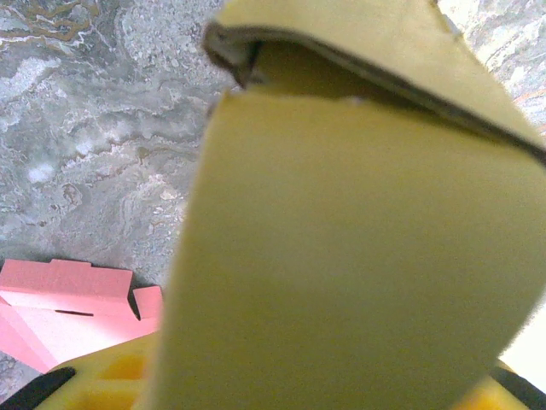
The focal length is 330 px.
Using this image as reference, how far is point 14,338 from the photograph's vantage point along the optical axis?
402mm

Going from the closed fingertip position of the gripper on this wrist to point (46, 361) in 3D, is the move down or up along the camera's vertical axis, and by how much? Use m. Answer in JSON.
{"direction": "down", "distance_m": 0.158}

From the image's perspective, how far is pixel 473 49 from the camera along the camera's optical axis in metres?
0.134

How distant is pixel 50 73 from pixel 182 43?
0.088 m

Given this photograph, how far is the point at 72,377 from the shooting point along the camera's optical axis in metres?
0.062

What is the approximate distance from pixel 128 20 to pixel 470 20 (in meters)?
0.152

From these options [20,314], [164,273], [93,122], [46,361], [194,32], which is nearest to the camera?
[194,32]

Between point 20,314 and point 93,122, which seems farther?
point 20,314

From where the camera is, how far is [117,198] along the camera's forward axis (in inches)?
9.60

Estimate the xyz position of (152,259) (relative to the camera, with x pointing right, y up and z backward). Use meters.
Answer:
(-0.103, -0.045, -0.281)

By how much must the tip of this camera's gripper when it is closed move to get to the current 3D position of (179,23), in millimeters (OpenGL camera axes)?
(-46, 121, -62)

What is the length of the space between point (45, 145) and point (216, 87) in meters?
0.140

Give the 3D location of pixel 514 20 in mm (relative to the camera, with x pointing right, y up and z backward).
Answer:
(91, 70, -125)

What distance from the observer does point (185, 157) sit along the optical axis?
0.671 feet

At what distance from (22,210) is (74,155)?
10.4cm

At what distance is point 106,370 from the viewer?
0.065m

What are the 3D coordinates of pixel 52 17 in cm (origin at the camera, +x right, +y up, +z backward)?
(-11.3, 9.6, -16.8)

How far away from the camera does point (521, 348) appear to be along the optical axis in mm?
240

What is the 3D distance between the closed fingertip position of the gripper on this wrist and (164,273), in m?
0.221

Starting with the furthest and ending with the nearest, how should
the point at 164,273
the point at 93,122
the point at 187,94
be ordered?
the point at 164,273 → the point at 93,122 → the point at 187,94

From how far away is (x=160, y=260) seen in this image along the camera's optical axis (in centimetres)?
27.9

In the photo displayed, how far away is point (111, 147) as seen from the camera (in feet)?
0.700

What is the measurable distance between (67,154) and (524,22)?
259mm

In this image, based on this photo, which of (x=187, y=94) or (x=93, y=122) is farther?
(x=93, y=122)

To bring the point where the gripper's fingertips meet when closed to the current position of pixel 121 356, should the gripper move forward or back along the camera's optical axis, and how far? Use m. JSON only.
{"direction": "back", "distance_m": 0.023}

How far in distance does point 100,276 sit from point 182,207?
0.430 ft
